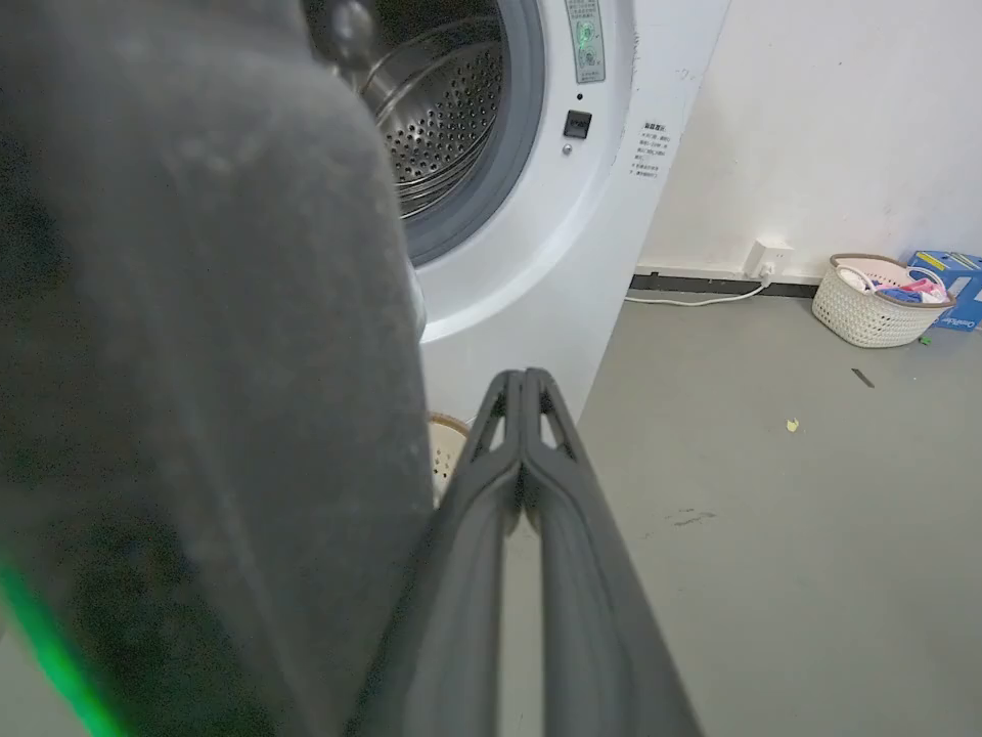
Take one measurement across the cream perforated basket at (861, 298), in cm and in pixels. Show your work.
Physical span ≈ 27.7 cm
Endpoints: (820, 286), (934, 320)
Span in the image = sqrt((934 - 820)^2 + (320 - 286)^2) = 119 px
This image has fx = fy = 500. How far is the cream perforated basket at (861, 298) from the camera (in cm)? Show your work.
Distance from the camera = focal length * physical span / span in the image = 500 * 27.7 / 119 = 116.4 cm
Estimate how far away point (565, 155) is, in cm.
45.2
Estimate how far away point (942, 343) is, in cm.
132.0
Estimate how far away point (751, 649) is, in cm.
59.9
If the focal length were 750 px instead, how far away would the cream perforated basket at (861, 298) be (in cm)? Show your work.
Distance from the camera = focal length * physical span / span in the image = 750 * 27.7 / 119 = 174.6 cm
